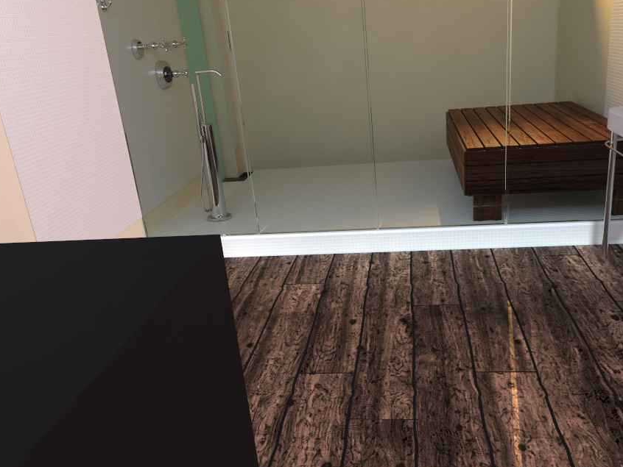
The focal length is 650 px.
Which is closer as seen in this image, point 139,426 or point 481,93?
point 139,426

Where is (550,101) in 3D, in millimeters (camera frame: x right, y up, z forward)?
(1184, 656, 3268)

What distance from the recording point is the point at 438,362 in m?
2.41

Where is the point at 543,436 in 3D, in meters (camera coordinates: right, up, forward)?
(0.70, -0.61, 1.94)

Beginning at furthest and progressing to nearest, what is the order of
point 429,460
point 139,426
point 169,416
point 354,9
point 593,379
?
point 354,9, point 593,379, point 429,460, point 169,416, point 139,426

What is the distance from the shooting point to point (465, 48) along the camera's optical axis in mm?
3245

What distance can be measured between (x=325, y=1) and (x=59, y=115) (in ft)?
4.56

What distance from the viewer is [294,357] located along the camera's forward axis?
253cm

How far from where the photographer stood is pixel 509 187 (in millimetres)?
3438

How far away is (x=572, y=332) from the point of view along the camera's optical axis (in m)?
2.54

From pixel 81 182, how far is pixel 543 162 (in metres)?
2.30

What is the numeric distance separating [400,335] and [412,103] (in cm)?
131

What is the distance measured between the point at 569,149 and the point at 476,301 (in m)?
1.02

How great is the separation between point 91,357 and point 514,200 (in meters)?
2.90

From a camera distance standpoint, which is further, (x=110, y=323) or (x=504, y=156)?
(x=504, y=156)

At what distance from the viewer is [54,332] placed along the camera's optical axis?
104 centimetres

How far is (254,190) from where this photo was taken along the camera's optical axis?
3630 millimetres

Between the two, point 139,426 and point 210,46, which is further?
point 210,46

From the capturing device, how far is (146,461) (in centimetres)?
104

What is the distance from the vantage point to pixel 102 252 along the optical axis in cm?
143

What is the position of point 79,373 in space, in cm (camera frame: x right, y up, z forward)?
(-32, -20, 90)

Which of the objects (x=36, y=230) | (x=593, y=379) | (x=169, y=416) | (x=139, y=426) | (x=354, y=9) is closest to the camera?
(x=139, y=426)

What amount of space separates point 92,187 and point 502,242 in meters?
2.15
